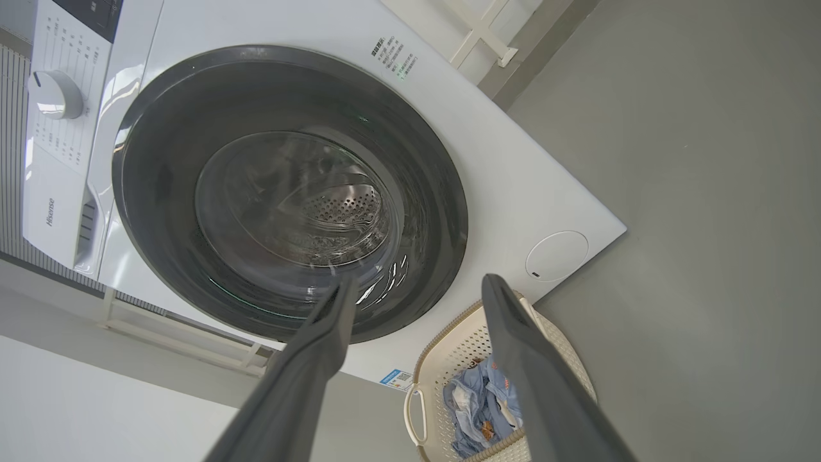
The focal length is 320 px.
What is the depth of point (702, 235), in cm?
45.1
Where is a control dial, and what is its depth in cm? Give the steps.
Position in the image: (54, 93)
Edge pixels: (56, 70), (56, 119)
Apparent size = 119 - 70 = 49 px
Real size ≈ 5.4 cm
Distance = focal length × real size / apparent size = 320 × 5.4 / 49 = 35.3 cm
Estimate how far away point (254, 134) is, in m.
0.404
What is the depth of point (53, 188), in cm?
40.8
